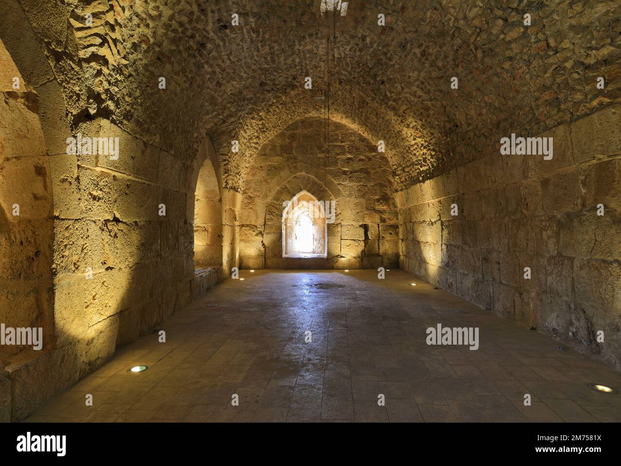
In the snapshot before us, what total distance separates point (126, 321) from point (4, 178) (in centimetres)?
171

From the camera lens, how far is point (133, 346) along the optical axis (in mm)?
3559

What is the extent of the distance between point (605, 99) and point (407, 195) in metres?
5.61

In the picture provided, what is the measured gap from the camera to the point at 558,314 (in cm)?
368

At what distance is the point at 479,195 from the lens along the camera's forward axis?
17.3 feet

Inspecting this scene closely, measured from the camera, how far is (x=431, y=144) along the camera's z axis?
21.6 ft

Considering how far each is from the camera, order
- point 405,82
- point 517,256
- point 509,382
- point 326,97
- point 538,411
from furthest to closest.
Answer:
point 326,97, point 405,82, point 517,256, point 509,382, point 538,411

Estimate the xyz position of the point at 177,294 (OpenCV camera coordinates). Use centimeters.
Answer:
(-190, 87, 496)

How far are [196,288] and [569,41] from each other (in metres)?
5.60

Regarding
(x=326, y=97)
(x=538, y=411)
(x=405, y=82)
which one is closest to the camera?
(x=538, y=411)

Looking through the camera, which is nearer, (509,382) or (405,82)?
(509,382)

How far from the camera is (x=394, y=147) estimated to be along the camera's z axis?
8.46m

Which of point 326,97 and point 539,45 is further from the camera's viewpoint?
point 326,97

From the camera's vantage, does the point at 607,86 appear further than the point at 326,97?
No

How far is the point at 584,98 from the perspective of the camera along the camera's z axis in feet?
10.5

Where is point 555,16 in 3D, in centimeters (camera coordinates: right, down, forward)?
(214, -189, 307)

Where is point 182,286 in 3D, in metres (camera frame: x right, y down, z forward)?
(-1.90, 0.79, 5.19)

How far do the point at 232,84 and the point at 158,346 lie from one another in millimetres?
4163

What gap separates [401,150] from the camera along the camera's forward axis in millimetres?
8167

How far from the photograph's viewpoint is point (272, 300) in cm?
572

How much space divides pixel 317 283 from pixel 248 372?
14.5 ft

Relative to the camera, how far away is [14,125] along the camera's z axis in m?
2.44

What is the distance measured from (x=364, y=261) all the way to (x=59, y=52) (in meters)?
8.15
